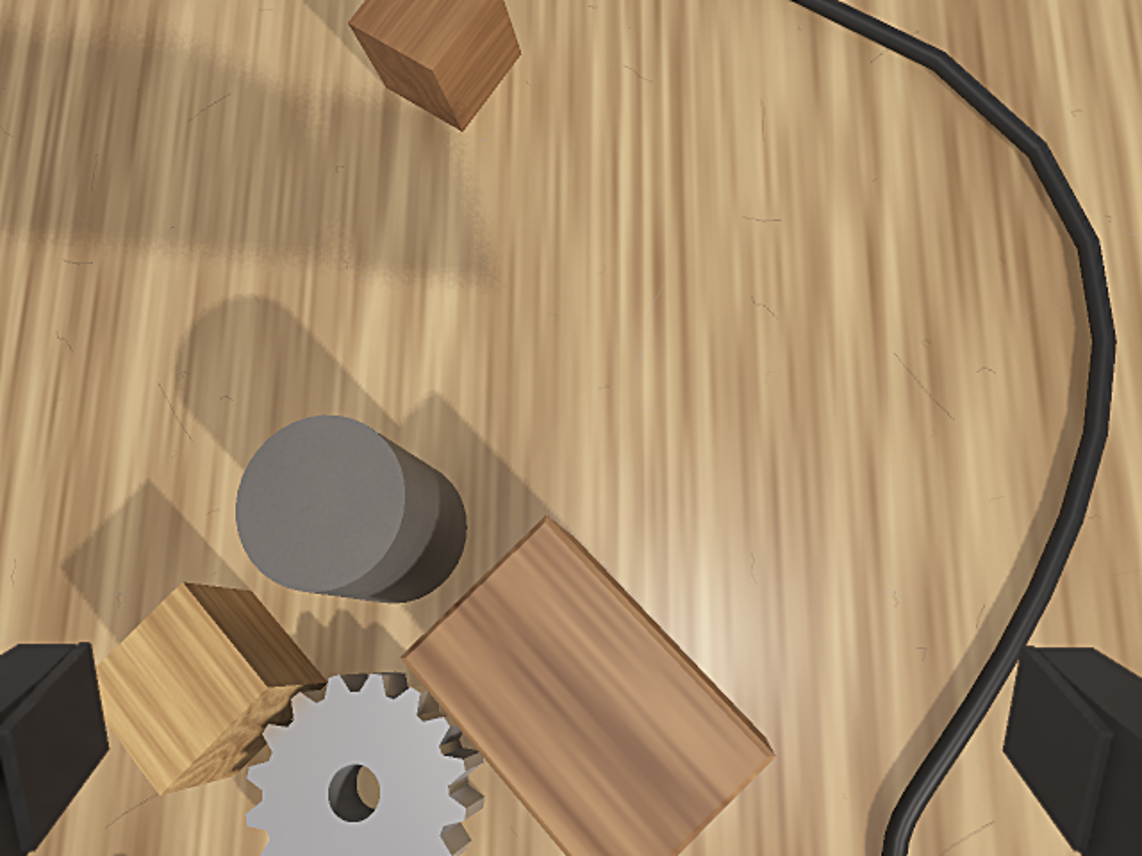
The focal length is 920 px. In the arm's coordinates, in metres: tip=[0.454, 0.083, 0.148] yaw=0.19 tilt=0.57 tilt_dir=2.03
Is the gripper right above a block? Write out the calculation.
Block: at (586, 703)
Spot straight below the gripper: (627, 676)
Error right in the image ≈ -0.008 m
Error up in the image ≈ -0.006 m
Image right, in the arm's axes = (cos(yaw), sin(yaw)) = (cos(0.19), sin(0.19)) = (0.982, 0.189)
Image up, in the arm's axes = (-sin(yaw), cos(yaw)) = (-0.189, 0.982)
Move = error right × image right + error up × image up = -0.008 × (0.982, 0.189) + (-0.006) × (-0.189, 0.982) = (-0.007, -0.007) m
Target = tip + move = (0.454, 0.083) + (-0.007, -0.007) = (0.447, 0.076) m
Distance to move = √((-0.007)² + (-0.007)²) = 0.010 m
Lined up (within 0.02 m)? 0.010 < 0.02, so yes
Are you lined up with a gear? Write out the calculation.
Gear: at (380, 740)
Spot straight below the gripper: (627, 676)
Error right in the image ≈ -0.062 m
Error up in the image ≈ -0.016 m
Image right, in the arm's axes = (cos(yaw), sin(yaw)) = (cos(0.19), sin(0.19)) = (0.982, 0.189)
Image up, in the arm's axes = (-sin(yaw), cos(yaw)) = (-0.189, 0.982)
Move = error right × image right + error up × image up = -0.062 × (0.982, 0.189) + (-0.016) × (-0.189, 0.982) = (-0.058, -0.027) m
Target = tip + move = (0.454, 0.083) + (-0.058, -0.027) = (0.396, 0.056) m
Distance to move = √((-0.058)² + (-0.027)²) = 0.064 m
Lined up (within 0.02 m)? 0.064 ≥ 0.02, so no
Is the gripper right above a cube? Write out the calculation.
Cube: at (202, 685)
Spot straight below the gripper: (627, 676)
Error right in the image ≈ -0.100 m
Error up in the image ≈ -0.003 m
Image right, in the arm's axes = (cos(yaw), sin(yaw)) = (cos(0.19), sin(0.19)) = (0.982, 0.189)
Image up, in the arm's axes = (-sin(yaw), cos(yaw)) = (-0.189, 0.982)
Move = error right × image right + error up × image up = -0.100 × (0.982, 0.189) + (-0.003) × (-0.189, 0.982) = (-0.098, -0.022) m
Target = tip + move = (0.454, 0.083) + (-0.098, -0.022) = (0.356, 0.061) m
Distance to move = √((-0.098)² + (-0.022)²) = 0.100 m
Lined up (within 0.02 m)? 0.100 ≥ 0.02, so no
